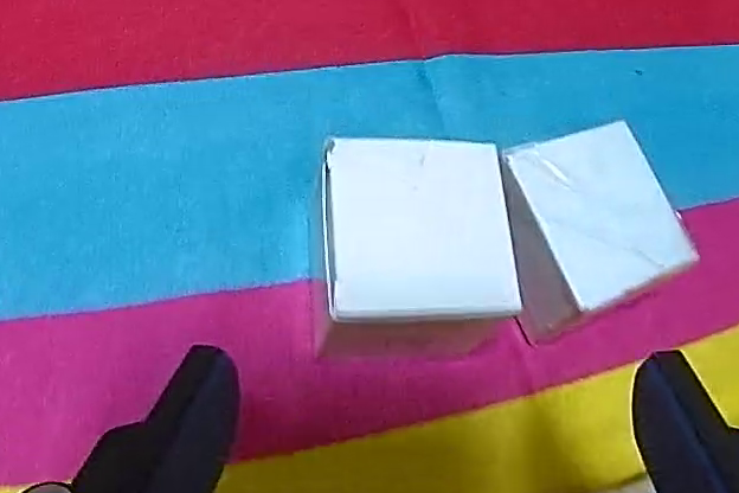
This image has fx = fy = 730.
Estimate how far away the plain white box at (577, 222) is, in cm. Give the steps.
Real size ≈ 4.3 cm
Opposite edges: (540, 142), (616, 303)
Size in the image = sqrt((616 - 540)^2 + (303 - 142)^2) = 178 px
Depth = focal length * real size / size in the image = 730 * 4.3 / 178 = 17.6 cm
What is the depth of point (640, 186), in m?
0.18
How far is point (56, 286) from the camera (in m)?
0.16
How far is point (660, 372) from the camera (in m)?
0.10
